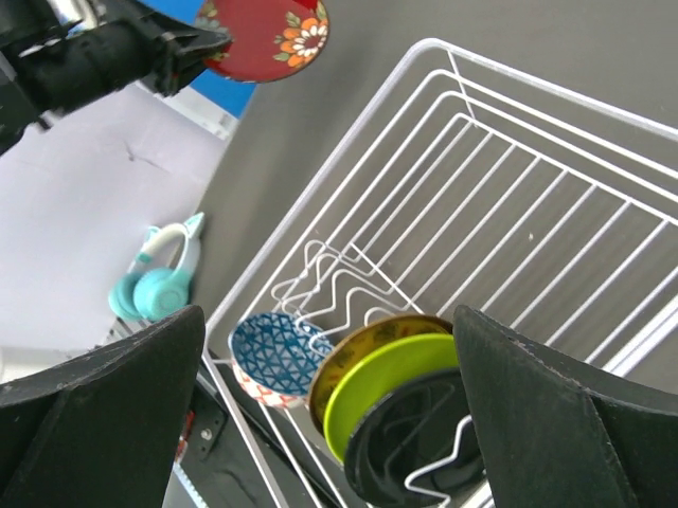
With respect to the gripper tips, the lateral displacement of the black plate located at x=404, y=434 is 5.2 centimetres to the right.
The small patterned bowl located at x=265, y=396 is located 27.0 centimetres from the end effector's fingertips.
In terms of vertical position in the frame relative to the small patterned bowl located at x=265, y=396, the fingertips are further up.
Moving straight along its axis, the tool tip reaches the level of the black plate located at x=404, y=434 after 1.6 centimetres.
